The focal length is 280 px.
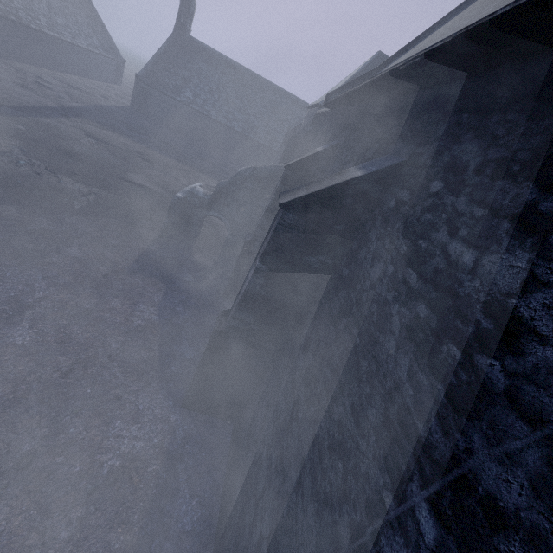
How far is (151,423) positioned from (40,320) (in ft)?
11.2

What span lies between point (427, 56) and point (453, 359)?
9.84ft

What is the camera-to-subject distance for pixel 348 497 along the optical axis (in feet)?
6.98

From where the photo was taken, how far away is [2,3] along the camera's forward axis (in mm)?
22301

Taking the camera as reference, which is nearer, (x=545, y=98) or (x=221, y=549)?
(x=545, y=98)

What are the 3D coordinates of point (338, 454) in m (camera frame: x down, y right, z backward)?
(1.56, 0.55, -2.42)

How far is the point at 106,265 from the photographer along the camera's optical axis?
27.5 ft

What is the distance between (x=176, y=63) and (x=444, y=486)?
1583 inches

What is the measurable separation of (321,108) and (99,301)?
15507 millimetres

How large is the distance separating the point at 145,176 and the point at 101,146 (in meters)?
3.64

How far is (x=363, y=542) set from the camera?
185cm

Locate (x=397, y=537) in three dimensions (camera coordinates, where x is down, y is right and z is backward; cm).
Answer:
(155, 72, -164)

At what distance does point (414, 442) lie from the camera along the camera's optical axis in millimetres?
1788

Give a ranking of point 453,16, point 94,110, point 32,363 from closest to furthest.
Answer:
point 32,363 < point 453,16 < point 94,110

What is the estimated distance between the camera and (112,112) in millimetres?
24492

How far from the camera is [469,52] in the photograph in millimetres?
2419

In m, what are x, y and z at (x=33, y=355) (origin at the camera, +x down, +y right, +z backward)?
(1.54, -4.76, -5.42)

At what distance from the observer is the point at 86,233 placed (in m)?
9.22

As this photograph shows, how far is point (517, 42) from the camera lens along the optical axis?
2036 millimetres

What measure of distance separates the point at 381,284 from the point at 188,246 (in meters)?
9.91

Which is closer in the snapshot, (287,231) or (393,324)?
(393,324)

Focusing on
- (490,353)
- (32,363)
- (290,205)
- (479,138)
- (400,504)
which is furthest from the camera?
(32,363)

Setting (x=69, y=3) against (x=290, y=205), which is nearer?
(x=290, y=205)
